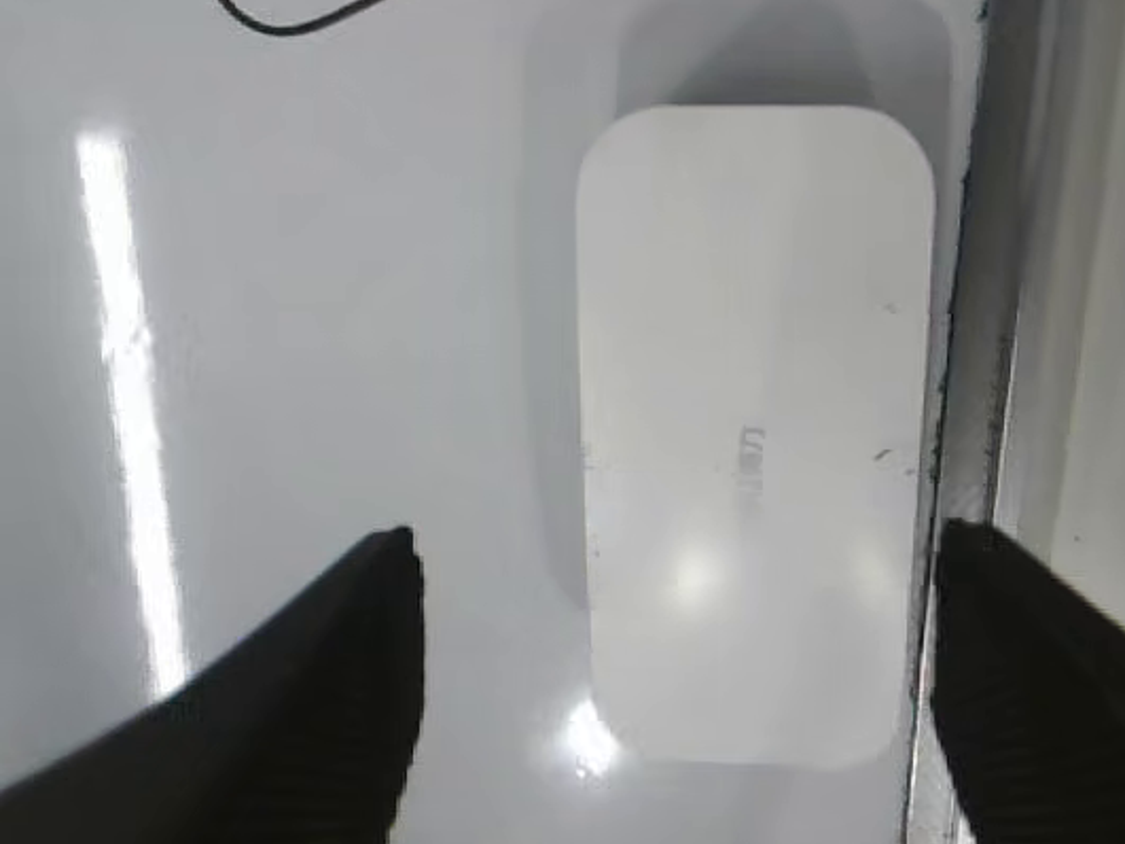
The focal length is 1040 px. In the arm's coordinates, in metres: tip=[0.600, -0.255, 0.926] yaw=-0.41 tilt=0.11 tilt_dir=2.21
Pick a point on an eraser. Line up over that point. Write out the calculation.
Eraser: pixel (757, 427)
Where the gripper would land: (704, 373)
Gap right in the picture: about 0.010 m
Gap up in the picture: about -0.010 m
Picture right, in the arm's axes = (cos(yaw), sin(yaw)) = (cos(-0.41), sin(-0.41)) = (0.917, -0.399)
Picture up, in the arm's axes = (-sin(yaw), cos(yaw)) = (0.399, 0.917)
Move = gap right * picture right + gap up * picture up = 0.010 * (0.917, -0.399) + (-0.010) * (0.399, 0.917) = (0.005, -0.013) m
Goal = tip + move = (0.600, -0.255) + (0.005, -0.013) = (0.605, -0.268) m
Distance to move = sqrt(0.005^2 + (-0.013)^2) = 0.014 m
Lined up already (within 0.02 m)? 0.014 < 0.02, so yes
